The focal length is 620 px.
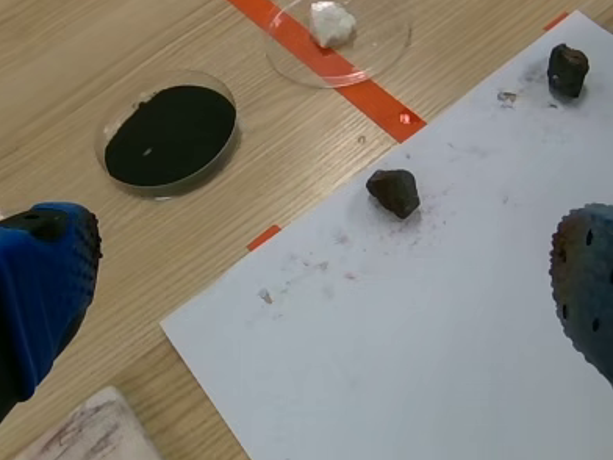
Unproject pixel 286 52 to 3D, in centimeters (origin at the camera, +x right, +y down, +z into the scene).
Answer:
(-1.3, -11.3, 39.2)

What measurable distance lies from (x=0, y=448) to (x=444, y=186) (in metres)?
0.256

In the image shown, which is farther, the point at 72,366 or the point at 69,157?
the point at 69,157

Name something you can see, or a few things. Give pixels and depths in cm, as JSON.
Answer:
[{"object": "white paper", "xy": [501, 379], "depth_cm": 27.0}]

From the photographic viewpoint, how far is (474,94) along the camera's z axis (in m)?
0.351

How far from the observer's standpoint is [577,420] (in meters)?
0.257

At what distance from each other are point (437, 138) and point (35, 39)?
0.992 ft

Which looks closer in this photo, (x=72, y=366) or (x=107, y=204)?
(x=72, y=366)

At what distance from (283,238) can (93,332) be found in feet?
0.360

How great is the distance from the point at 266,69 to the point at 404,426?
9.10 inches

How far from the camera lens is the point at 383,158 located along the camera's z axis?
1.110 ft

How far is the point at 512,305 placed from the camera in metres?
0.286

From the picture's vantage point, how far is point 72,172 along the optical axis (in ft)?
1.210

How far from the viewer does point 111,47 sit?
42.2cm

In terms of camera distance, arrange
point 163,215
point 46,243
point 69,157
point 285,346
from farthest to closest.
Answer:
point 69,157
point 163,215
point 285,346
point 46,243

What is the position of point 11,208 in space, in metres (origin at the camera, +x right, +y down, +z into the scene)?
(-0.179, -0.013, 0.362)

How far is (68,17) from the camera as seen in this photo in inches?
17.59

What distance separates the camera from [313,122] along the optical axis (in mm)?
359
